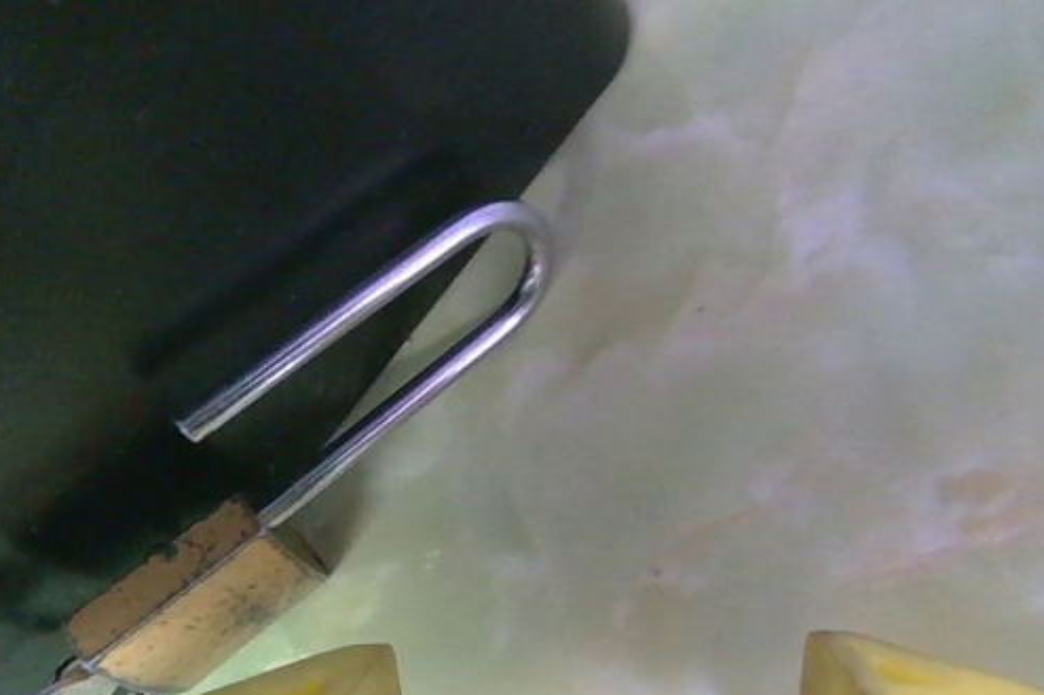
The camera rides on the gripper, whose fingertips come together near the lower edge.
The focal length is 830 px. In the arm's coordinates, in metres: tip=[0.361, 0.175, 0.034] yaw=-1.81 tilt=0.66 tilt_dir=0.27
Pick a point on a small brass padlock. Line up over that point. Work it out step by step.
Small brass padlock: pixel (199, 613)
Spot straight below the gripper: (656, 640)
Offset right in the picture ~ -0.055 m
Offset up in the picture ~ 0.006 m
Picture right, in the arm's axes = (cos(yaw), sin(yaw)) = (cos(-1.81), sin(-1.81)) = (-0.237, -0.972)
Picture up, in the arm's axes = (-sin(yaw), cos(yaw)) = (0.972, -0.237)
Move = offset right * picture right + offset up * picture up = -0.055 * (-0.237, -0.972) + 0.006 * (0.972, -0.237) = (0.019, 0.052) m
New position = tip + move = (0.361, 0.175) + (0.019, 0.052) = (0.380, 0.227) m
Length of the move = sqrt(0.019**2 + 0.052**2) = 0.055 m
Lined up already (within 0.02 m)? 0.055 >= 0.02, so no
